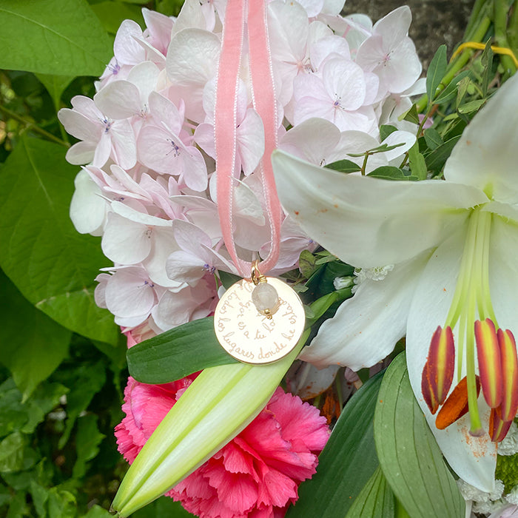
Operator: Check the length of the green lily bud. Tell me briefly.
Robot: 8.6 cm end to end.
Operator: Quick check: width of the gold medallion pendant? Tell me briefly.
Robot: Roughly 3.0 cm.
Operator: What's the distance from my viewpoint to the green lily bud? Tell me briefly.
Robot: About 26.6 cm from the camera.
